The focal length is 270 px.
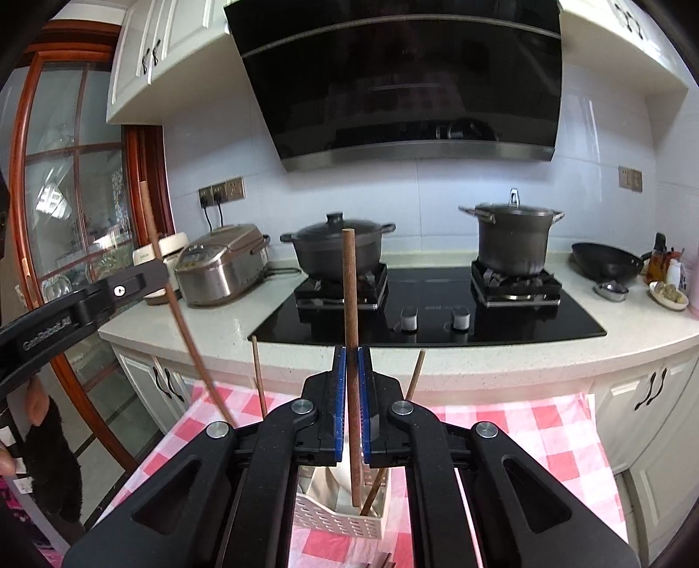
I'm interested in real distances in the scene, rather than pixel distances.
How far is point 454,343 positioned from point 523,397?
17.6cm

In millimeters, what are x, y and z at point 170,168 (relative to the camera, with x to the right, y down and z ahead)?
(-897, -598, 1021)

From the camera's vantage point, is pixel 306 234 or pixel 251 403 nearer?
pixel 251 403

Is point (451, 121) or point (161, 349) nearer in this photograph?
point (161, 349)

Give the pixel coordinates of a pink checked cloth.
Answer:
[524,441]

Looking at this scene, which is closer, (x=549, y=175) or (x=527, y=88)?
(x=527, y=88)

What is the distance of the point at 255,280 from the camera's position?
0.86 meters

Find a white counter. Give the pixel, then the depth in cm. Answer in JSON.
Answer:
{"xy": [481, 363], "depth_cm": 40.2}

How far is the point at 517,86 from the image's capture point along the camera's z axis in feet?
1.55

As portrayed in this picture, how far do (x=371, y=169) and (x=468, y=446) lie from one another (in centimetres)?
92.0

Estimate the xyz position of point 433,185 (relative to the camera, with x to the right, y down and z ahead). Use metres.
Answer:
(0.278, -0.348, 0.837)

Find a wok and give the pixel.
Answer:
(607, 259)

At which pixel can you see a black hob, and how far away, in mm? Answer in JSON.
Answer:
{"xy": [437, 314], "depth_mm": 569}

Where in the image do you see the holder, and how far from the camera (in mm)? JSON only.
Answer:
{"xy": [323, 516], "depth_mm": 207}

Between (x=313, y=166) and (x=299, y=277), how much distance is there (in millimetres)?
385

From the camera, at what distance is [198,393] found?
0.55 meters

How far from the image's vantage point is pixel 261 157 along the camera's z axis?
92.2 centimetres

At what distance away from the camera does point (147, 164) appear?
0.97 metres

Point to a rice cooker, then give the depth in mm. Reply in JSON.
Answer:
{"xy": [219, 266], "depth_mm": 724}

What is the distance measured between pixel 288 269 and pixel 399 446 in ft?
3.19

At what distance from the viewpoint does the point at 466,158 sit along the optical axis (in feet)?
2.54

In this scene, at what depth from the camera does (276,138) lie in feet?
2.41

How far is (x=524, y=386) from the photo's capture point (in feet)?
1.26
